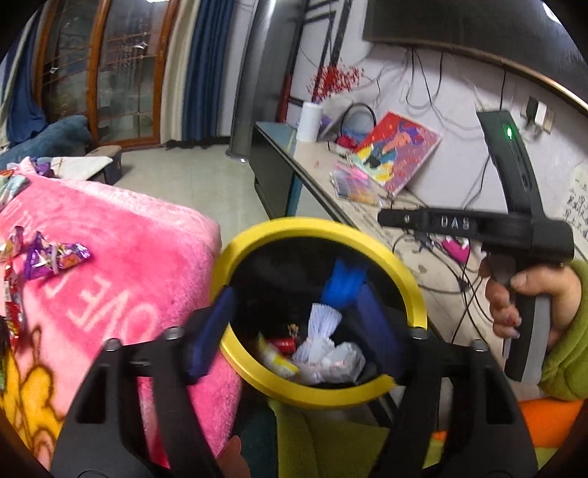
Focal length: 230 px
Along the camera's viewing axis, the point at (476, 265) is 50 cm out.
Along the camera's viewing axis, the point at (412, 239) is 53 cm out.
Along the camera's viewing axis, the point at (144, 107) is 163 cm out.
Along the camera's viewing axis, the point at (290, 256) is 36 cm out.
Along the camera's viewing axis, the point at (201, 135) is 178 cm out.
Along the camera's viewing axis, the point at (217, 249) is 24 cm out.
